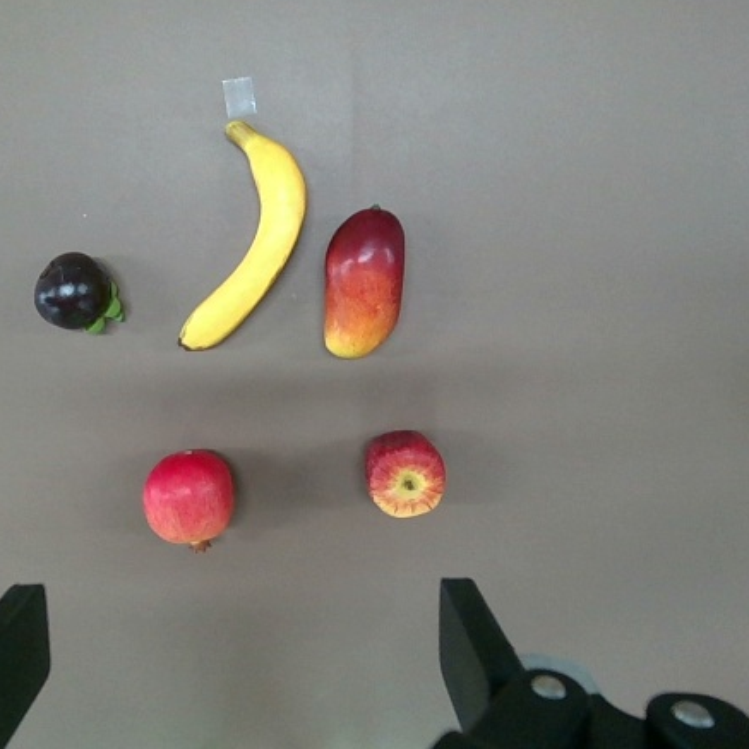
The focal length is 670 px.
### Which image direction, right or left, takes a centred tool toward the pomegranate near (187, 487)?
left

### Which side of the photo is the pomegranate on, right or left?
left

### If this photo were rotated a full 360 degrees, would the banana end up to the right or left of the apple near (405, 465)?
left

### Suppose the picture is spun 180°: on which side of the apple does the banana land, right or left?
right

